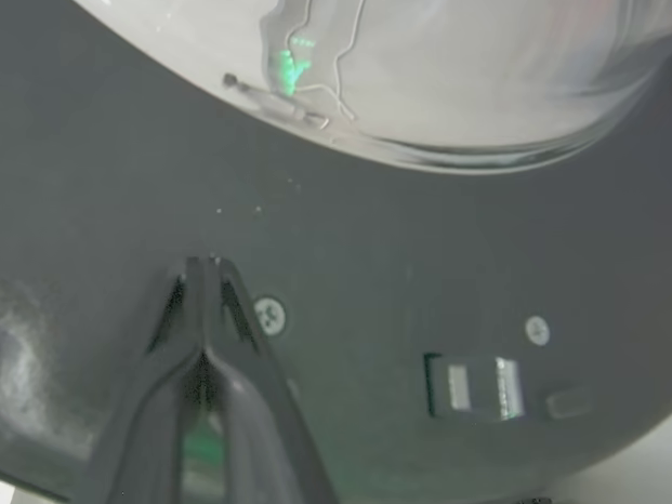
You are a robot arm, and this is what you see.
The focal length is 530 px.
Q: How far into the scene is point (168, 202), counting from the camera, in cm?
A: 11.4
Q: How far into the scene is point (213, 200), counting from the camera, in cm?
A: 12.1
Q: How far into the scene is point (156, 229), counting from the camera, in cm?
A: 11.1
